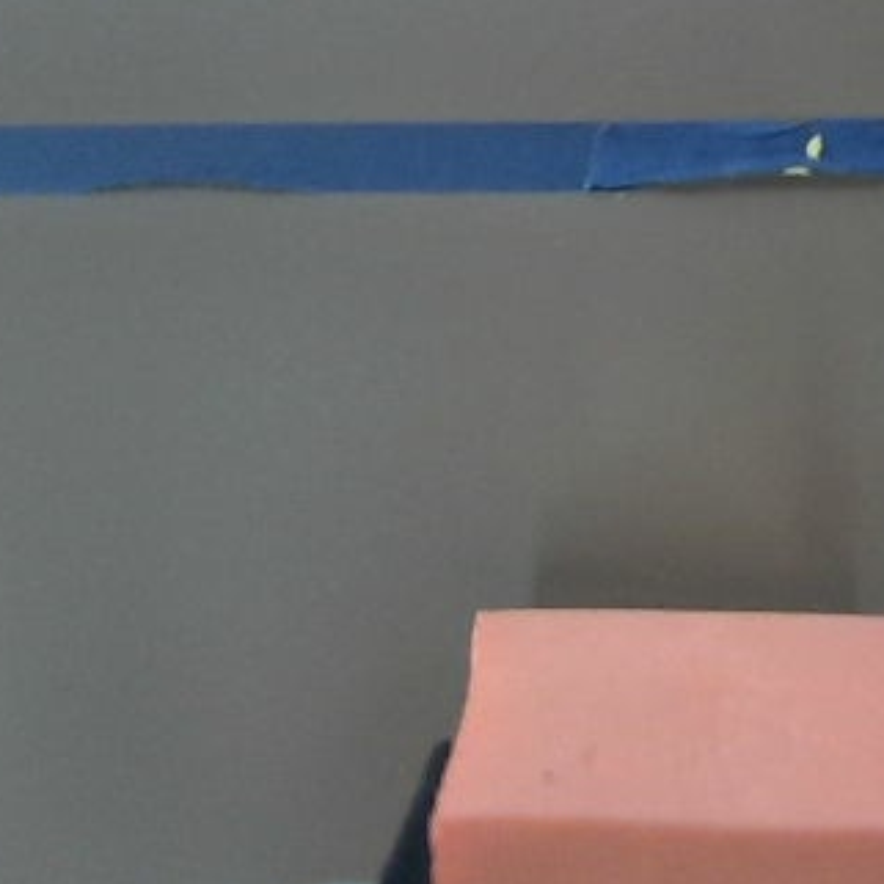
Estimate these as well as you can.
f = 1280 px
> Give the straight-line distance between the orange block at x=695, y=805 and the tool tip. Use cm. Round it. Answer in JSON.
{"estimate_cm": 4}
